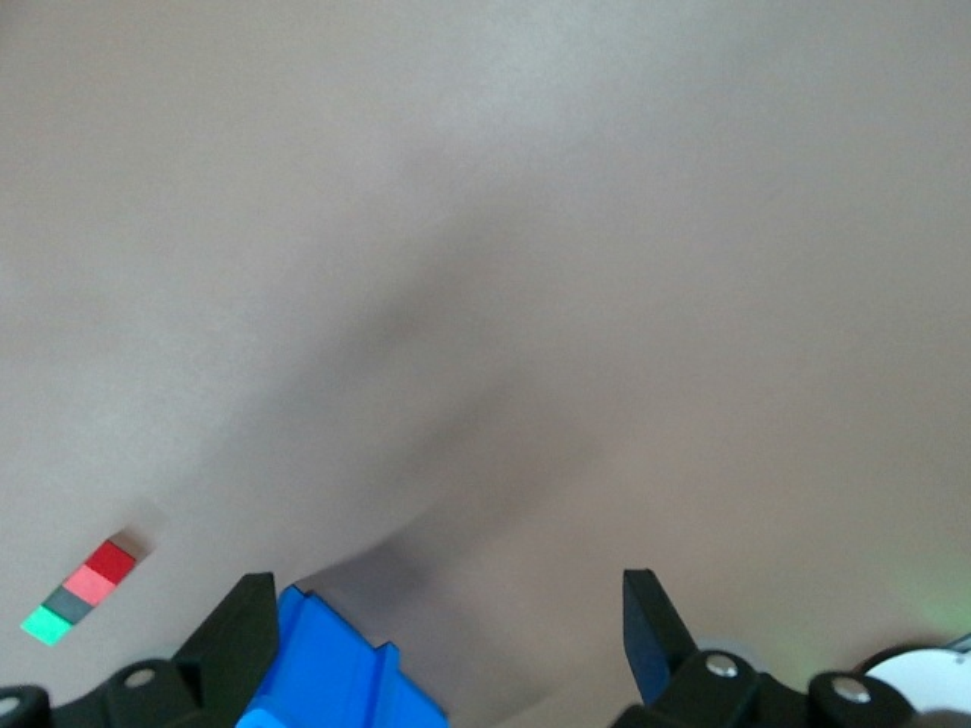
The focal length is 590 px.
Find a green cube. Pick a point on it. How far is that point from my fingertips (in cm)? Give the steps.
Where the fingertips would meet: pixel (450, 580), depth ≈ 16.4 cm
Green cube: pixel (41, 625), depth ≈ 53.9 cm
Ahead = object depth - fingertip depth = 53.9 - 16.4 = 37.5 cm
Right of the fingertips ≈ -40.3 cm
Down from the fingertips ≈ 18.0 cm
Total distance = sqrt(ahead^2 + right^2 + down^2) = sqrt(37.5^2 + (-40.3)^2 + 18.0^2) = 57.9 cm
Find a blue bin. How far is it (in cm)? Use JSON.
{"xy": [328, 681], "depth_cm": 52.4}
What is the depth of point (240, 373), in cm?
50.1
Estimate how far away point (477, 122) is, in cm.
43.0
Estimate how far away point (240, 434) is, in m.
0.521
